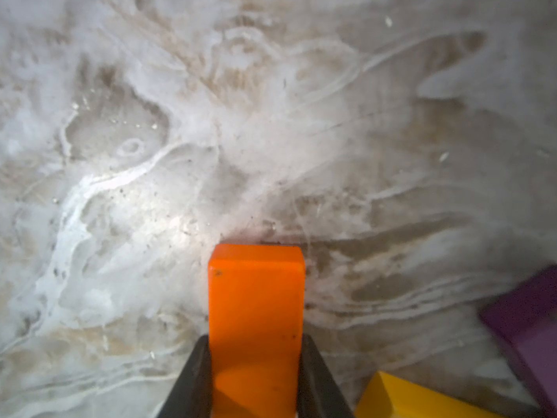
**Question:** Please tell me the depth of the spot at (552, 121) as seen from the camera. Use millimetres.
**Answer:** 83 mm

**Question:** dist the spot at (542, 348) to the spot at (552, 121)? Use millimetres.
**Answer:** 61 mm

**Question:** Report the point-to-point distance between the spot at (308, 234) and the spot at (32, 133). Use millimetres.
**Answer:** 97 mm

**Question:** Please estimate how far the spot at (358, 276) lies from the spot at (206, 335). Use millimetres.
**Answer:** 56 mm

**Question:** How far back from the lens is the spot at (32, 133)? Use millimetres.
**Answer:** 80 mm

